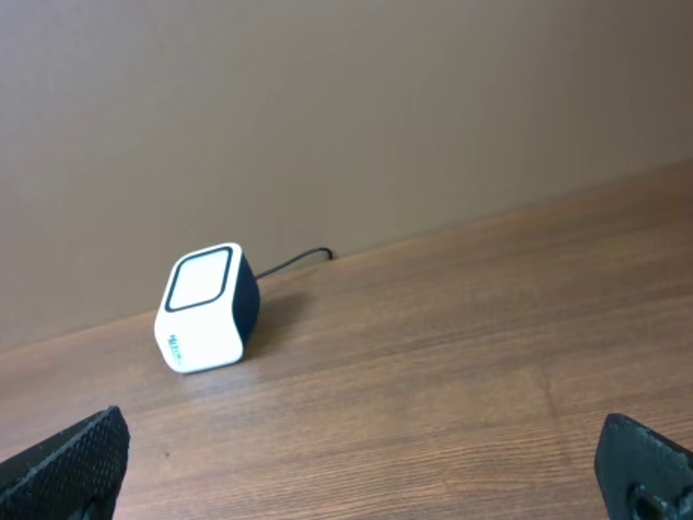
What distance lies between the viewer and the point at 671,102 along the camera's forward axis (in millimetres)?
538

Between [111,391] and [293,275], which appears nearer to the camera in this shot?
[111,391]

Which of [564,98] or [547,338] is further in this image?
[564,98]

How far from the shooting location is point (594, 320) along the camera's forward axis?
377 millimetres

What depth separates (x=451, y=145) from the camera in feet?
1.898

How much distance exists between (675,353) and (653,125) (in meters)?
0.347

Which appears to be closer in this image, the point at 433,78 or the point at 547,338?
the point at 547,338

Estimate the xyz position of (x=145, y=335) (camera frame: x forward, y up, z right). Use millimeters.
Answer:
(645, -99, -262)

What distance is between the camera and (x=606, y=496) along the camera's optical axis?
0.295ft

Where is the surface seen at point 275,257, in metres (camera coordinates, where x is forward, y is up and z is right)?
(0.664, 0.003, -0.094)

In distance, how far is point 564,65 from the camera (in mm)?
528

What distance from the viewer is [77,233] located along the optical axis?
66.7cm

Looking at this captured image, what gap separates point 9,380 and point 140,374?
9.82 inches

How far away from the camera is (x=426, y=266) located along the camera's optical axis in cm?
55.4

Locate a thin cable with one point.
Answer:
(296, 262)

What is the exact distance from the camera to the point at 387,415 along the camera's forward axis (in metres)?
0.364

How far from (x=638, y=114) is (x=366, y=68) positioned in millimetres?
318

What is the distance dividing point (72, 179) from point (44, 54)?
149mm
